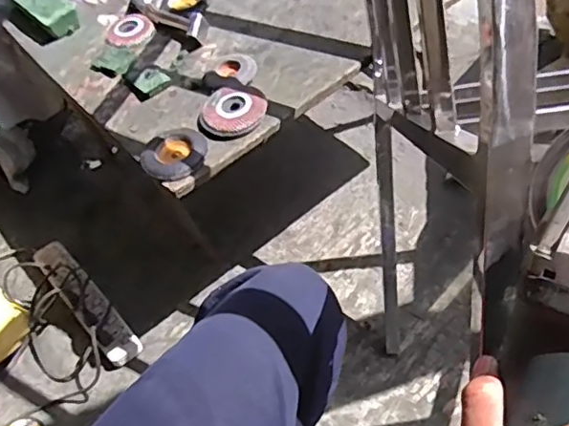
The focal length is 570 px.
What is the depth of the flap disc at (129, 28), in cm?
99.3
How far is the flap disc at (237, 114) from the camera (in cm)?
83.8
